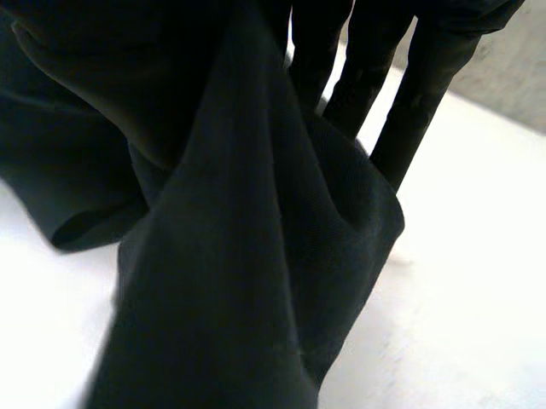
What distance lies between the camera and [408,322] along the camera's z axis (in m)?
0.177

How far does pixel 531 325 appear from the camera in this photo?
19.8cm

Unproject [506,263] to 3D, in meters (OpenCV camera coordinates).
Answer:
(0.169, 0.044, 0.238)

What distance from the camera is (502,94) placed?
0.544 m

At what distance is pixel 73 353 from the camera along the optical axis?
13.4 centimetres

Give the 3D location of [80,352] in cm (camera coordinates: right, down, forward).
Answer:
(-7.7, 6.1, 13.5)

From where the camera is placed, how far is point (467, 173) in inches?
13.21

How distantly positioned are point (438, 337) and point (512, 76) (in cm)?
53.3

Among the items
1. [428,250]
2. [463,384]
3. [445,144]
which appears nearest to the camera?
[463,384]

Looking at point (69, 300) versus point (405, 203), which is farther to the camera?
point (405, 203)

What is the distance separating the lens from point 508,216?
291 mm

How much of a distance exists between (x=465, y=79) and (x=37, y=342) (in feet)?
2.159

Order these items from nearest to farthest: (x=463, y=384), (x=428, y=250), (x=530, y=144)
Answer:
1. (x=463, y=384)
2. (x=428, y=250)
3. (x=530, y=144)

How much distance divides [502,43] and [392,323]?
0.549m

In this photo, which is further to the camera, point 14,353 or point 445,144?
point 445,144

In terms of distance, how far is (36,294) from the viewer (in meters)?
0.148

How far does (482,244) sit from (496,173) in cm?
14.9

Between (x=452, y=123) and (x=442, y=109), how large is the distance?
0.158 feet

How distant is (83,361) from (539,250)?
315 mm

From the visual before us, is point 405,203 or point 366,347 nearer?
point 366,347

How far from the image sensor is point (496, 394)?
0.520 feet

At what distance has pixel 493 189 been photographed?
0.324 metres

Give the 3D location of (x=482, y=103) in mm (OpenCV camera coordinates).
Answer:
(360, -167, 565)
